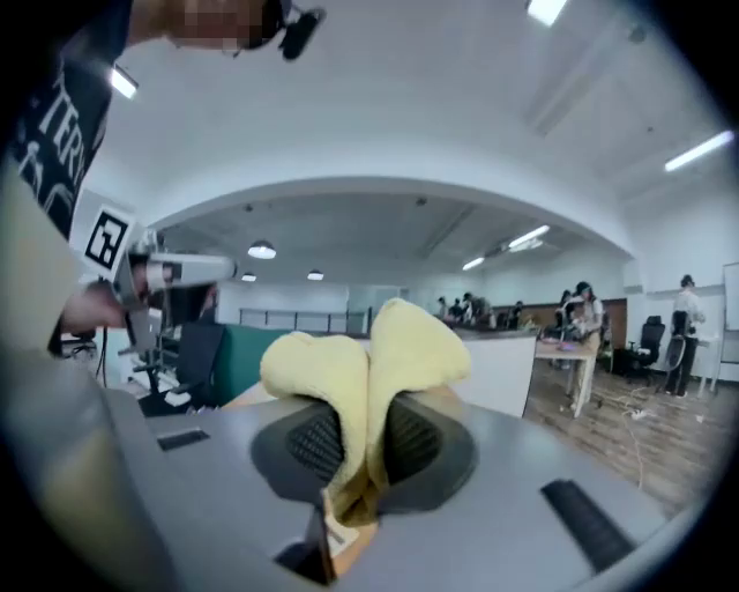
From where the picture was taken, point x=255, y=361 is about 42.8 inches away.
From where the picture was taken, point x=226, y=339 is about 41.6 inches away.
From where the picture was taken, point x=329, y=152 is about 48.7 inches away.
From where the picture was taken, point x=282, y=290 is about 253.9 inches away.
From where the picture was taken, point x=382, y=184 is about 51.9 inches away.
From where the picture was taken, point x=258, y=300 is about 250.2 inches away.
